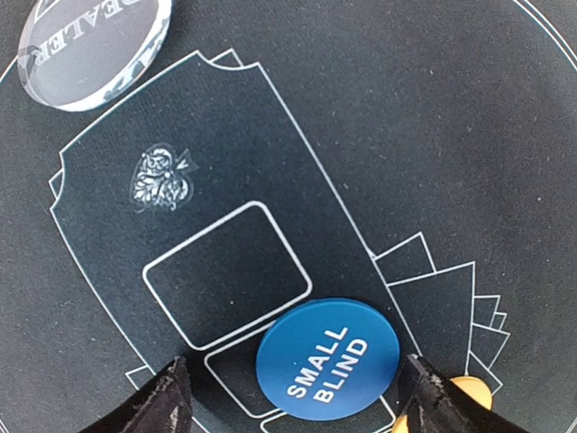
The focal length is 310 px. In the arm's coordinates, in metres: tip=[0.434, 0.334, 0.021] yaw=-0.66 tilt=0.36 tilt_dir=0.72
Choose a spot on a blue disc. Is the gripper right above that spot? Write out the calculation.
Blue disc: at (327, 358)
Going straight down, the gripper lands at: (297, 378)
Offset right in the picture ≈ 0.010 m
Offset up in the picture ≈ 0.009 m
Picture right, in the arm's axes = (cos(yaw), sin(yaw)) = (cos(-0.66), sin(-0.66)) = (0.790, -0.613)
Picture up, in the arm's axes = (-sin(yaw), cos(yaw)) = (0.613, 0.790)
Move = offset right × picture right + offset up × picture up = 0.010 × (0.790, -0.613) + 0.009 × (0.613, 0.790) = (0.013, 0.001) m
Goal = tip + move = (0.434, 0.334) + (0.013, 0.001) = (0.447, 0.335) m
Length of the move = √(0.013² + 0.001²) = 0.013 m
Lined up (within 0.02 m)? 0.013 < 0.02, so yes
